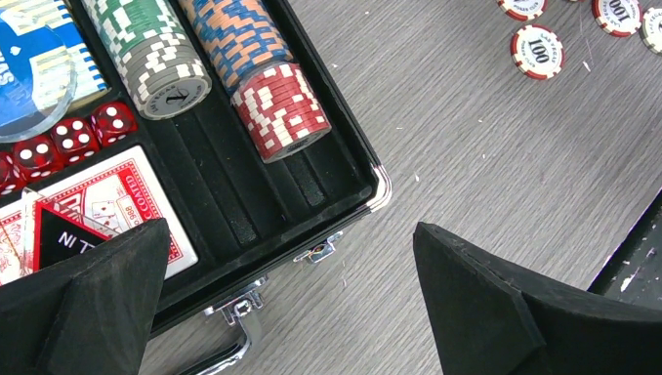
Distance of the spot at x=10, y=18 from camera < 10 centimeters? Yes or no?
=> No
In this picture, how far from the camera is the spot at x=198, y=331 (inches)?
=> Approx. 8.7 inches
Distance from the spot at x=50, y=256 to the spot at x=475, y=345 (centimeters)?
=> Approx. 17.7 centimeters
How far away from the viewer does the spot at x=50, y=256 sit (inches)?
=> Approx. 7.0 inches
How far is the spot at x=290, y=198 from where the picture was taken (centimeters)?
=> Approx. 22.8 centimeters
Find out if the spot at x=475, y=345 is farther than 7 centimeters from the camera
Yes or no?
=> Yes
